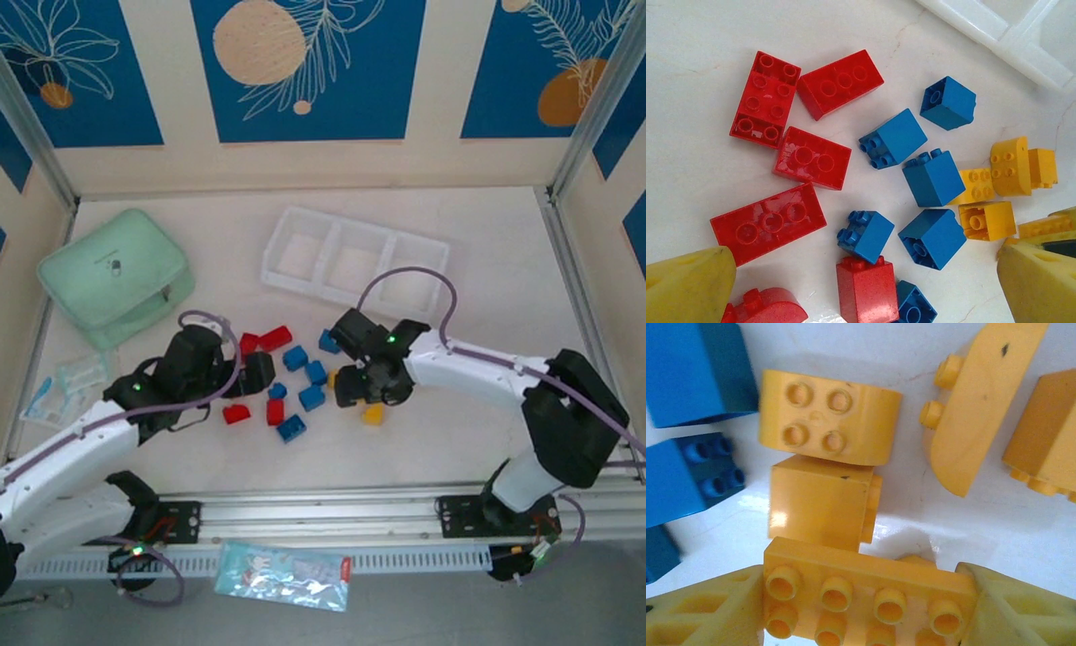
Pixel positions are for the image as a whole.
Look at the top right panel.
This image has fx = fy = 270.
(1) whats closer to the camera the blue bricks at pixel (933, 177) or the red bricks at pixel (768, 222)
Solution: The red bricks.
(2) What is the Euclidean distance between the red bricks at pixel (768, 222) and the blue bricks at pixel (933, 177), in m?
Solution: Approx. 0.130 metres.
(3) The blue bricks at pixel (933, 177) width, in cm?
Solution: Approx. 4.3 centimetres.
